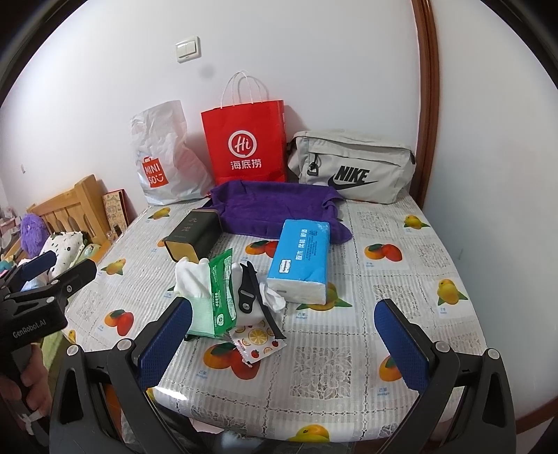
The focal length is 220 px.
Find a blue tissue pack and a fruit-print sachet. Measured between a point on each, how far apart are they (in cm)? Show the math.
Blue tissue pack: at (302, 255), depth ≈ 33.9 cm
Fruit-print sachet: at (256, 342), depth ≈ 27.7 cm
Difference in the image plane ≈ 13.8 cm
Depth difference = 33.9 - 27.7 = 6.2 cm
Distance = √(difference in the image plane² + depth difference²) = √(13.8² + 6.2²) = 15.1 cm
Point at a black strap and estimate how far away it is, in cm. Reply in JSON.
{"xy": [249, 288], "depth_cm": 31.0}
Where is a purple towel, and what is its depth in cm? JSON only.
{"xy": [276, 206], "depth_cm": 57.3}
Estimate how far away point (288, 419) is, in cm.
19.1
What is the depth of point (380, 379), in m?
0.219
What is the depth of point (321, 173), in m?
0.571
